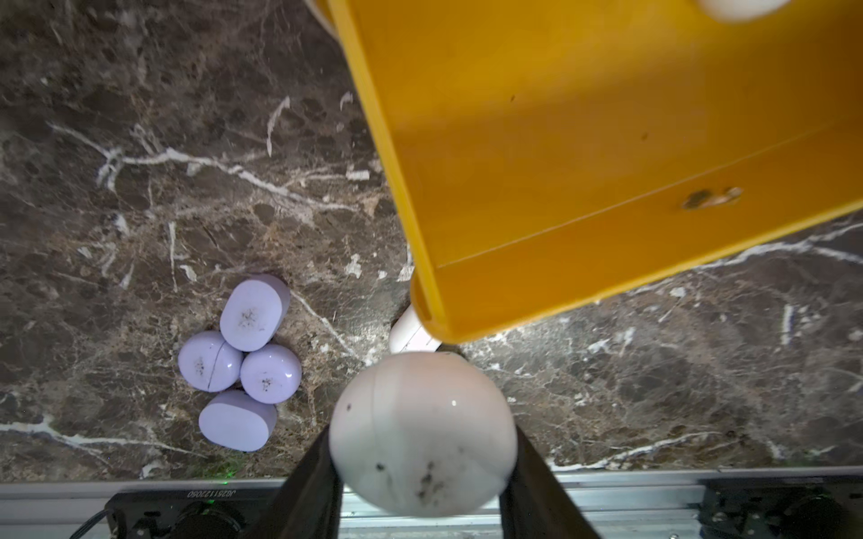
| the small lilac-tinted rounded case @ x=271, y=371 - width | 0.050 meters |
